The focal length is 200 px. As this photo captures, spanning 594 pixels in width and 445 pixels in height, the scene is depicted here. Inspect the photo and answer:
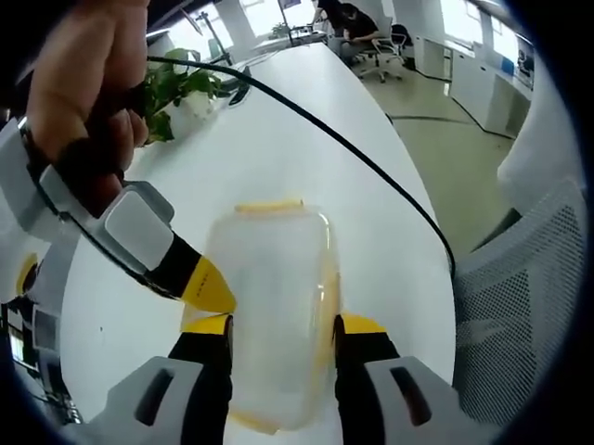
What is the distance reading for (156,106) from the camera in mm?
361

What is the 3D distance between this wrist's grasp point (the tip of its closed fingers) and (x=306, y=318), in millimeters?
71

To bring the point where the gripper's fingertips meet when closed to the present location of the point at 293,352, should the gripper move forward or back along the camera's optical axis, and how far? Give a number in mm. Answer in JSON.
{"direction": "forward", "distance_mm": 40}

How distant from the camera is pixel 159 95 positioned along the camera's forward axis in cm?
34.4

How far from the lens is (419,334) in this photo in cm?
13.7

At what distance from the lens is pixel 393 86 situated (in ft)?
6.022

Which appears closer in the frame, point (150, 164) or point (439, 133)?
point (150, 164)

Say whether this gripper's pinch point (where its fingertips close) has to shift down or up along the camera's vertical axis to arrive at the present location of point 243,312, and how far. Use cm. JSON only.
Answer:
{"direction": "down", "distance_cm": 4.7}

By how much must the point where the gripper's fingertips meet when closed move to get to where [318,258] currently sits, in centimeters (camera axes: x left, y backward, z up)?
(-3.1, -8.4, 1.5)

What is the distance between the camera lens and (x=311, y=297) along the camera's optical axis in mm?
189

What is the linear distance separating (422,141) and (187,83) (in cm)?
166.8

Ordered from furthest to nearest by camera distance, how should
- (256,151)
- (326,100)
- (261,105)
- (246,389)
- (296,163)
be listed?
(261,105) > (326,100) > (256,151) > (296,163) > (246,389)

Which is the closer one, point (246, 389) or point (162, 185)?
point (246, 389)

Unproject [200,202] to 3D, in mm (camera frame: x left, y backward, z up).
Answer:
(158, -314, 39)

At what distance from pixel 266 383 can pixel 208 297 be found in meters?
0.142

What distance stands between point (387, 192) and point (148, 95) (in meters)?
0.594

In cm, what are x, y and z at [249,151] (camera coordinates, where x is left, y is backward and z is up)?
(8.2, -34.8, 13.9)

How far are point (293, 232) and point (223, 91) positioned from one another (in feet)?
2.203

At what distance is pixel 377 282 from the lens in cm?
17.8

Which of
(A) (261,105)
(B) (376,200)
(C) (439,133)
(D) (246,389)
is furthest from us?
(C) (439,133)

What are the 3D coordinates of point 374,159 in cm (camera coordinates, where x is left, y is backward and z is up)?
(-11.9, -25.8, 9.5)

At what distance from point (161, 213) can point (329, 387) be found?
19.5 centimetres

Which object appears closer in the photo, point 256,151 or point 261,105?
point 256,151

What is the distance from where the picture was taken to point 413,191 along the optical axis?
0.215m

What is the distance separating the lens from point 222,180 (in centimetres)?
32.6

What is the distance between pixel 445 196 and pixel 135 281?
1.529 metres

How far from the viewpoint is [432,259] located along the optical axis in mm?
170
